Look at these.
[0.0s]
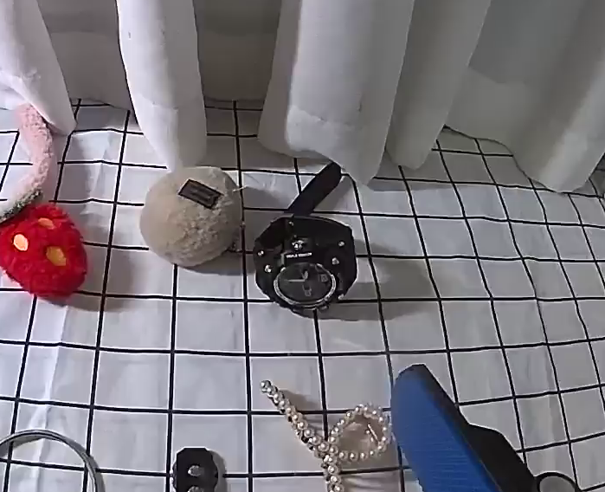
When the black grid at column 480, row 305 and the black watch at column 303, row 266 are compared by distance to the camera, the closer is the black watch.
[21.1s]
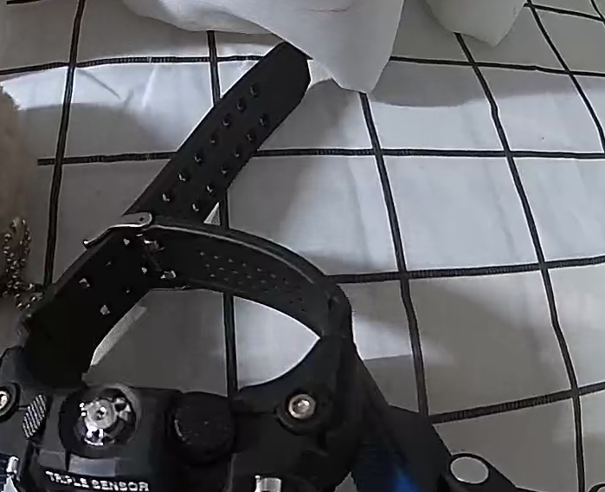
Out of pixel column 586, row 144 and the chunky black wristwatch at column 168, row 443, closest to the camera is the chunky black wristwatch at column 168, row 443.
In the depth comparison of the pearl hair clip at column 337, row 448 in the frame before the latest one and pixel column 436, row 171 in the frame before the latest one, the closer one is the pearl hair clip at column 337, row 448 in the frame before the latest one.
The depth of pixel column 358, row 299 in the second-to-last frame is 372 millimeters.
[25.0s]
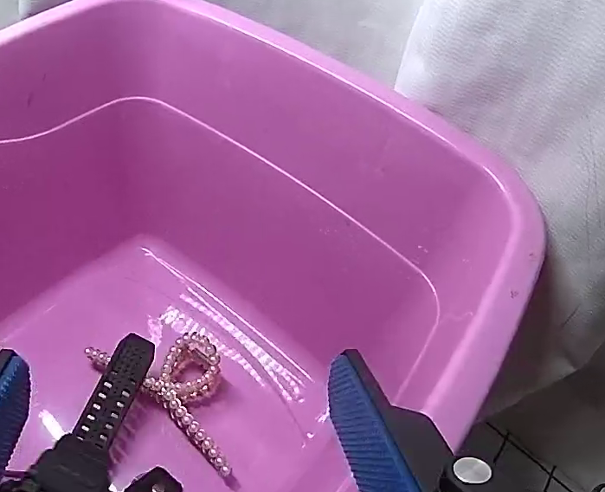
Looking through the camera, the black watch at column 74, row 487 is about 198 millimeters away.
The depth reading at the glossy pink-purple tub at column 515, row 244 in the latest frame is 179 millimeters.
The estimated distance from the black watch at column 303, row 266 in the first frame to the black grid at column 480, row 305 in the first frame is 154 millimeters.
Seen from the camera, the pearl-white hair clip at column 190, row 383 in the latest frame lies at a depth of 288 millimeters.
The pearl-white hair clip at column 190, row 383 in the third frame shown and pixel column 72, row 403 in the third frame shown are 78 millimeters apart.
